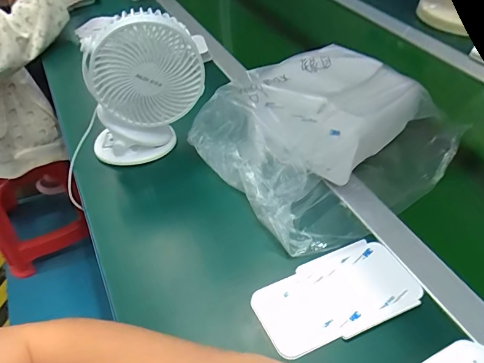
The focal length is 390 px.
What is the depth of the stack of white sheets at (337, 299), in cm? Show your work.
Opposite edges: (264, 330), (402, 264)
Physical size: about 15.5 cm
Apparent size = sqrt((402 - 264)^2 + (330 - 264)^2) = 153 px
Distance = focal length * physical size / apparent size = 390 * 15.5 / 153 = 39.5 cm
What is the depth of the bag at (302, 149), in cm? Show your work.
Opposite edges: (259, 221), (415, 80)
Physical size: about 26.3 cm
Apparent size = sqrt((415 - 259)^2 + (221 - 80)^2) = 210 px
Distance = focal length * physical size / apparent size = 390 * 26.3 / 210 = 48.8 cm
